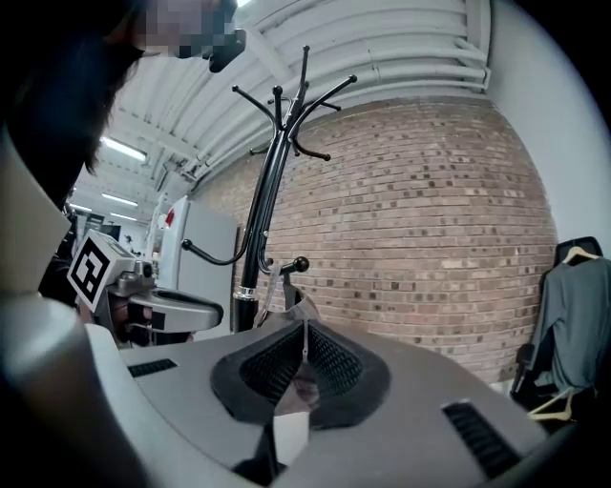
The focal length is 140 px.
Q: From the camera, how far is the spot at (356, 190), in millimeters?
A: Somewhere near 896 millimeters.
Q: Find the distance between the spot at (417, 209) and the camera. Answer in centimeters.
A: The camera is 69.7 centimeters from the spot at (417, 209).
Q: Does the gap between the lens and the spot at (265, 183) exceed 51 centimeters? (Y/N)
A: N.
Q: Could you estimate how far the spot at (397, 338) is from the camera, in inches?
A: It's about 25.1 inches away.
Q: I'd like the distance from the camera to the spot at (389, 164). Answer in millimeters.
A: Approximately 805 millimeters.
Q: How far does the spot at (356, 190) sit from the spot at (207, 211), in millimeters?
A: Somewhere around 1201 millimeters.
